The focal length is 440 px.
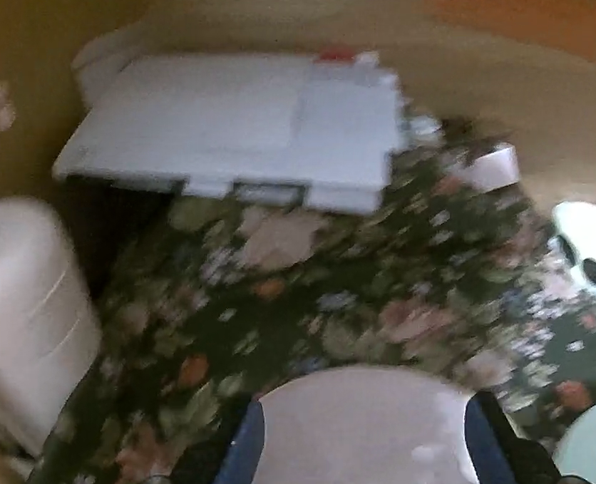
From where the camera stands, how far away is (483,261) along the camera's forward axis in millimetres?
371

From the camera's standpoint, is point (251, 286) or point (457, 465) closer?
point (457, 465)

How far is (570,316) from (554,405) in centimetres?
10.2

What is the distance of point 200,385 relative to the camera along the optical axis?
262mm

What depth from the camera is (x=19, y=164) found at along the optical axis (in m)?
0.220

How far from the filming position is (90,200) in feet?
0.969

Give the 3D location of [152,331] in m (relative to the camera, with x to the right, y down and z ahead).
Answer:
(-0.101, 0.058, 0.285)

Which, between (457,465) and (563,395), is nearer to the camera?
(457,465)

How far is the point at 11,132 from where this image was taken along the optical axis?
0.685 feet

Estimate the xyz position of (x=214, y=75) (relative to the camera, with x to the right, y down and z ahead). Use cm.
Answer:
(-6.3, -12.1, 29.9)

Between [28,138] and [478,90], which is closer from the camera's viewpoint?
[28,138]

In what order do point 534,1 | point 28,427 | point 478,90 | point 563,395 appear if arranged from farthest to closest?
point 478,90
point 534,1
point 563,395
point 28,427

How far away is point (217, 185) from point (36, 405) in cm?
15.1

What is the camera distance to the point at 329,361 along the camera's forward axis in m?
0.280

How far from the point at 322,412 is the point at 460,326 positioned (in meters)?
0.156

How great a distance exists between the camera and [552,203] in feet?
1.395

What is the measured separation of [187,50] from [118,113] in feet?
0.452

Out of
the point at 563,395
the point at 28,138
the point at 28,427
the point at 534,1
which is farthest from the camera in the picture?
the point at 534,1

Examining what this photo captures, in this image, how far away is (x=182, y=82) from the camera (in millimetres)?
296

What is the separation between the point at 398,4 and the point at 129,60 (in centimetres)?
23.3

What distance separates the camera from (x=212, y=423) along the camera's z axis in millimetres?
239

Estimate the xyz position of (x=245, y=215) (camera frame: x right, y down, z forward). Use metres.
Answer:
(-0.035, -0.018, 0.287)

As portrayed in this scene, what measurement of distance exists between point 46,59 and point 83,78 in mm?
47
